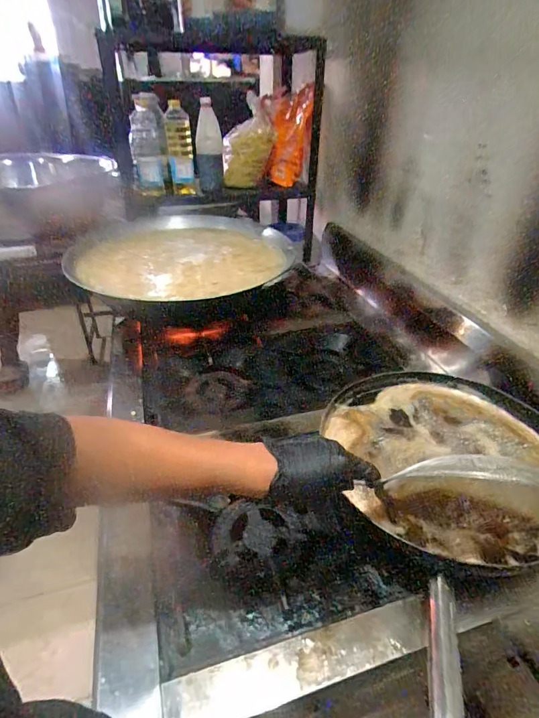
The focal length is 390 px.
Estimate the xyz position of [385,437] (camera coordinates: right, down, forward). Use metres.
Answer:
(0.184, 0.125, 0.624)

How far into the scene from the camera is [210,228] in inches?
50.20

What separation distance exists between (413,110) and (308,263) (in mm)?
567

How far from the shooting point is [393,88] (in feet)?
3.33

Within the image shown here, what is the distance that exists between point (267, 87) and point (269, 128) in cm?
37.1

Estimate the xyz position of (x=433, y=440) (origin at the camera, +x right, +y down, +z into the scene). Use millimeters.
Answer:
(265, 132, 632)

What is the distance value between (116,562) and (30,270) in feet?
3.71

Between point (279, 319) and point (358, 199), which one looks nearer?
point (279, 319)

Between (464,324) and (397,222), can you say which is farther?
(397,222)

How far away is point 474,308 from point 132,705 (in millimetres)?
823

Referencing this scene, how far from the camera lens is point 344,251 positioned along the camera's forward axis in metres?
1.35

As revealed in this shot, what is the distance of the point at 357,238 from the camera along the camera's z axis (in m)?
1.33

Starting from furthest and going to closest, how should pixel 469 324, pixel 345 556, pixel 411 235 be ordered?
1. pixel 411 235
2. pixel 469 324
3. pixel 345 556

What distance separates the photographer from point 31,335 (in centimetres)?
233.2

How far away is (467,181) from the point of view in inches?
30.45

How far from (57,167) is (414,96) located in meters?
1.32

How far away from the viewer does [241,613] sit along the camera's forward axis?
460 mm

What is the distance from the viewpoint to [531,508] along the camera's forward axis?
0.51m

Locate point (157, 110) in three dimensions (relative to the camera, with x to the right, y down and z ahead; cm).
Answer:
(-39.2, -87.4, 137.4)

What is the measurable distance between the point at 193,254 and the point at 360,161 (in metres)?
0.62

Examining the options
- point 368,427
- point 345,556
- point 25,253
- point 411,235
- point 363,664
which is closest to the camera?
point 363,664

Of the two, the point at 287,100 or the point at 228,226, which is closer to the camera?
the point at 228,226

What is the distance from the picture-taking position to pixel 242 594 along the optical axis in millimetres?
479
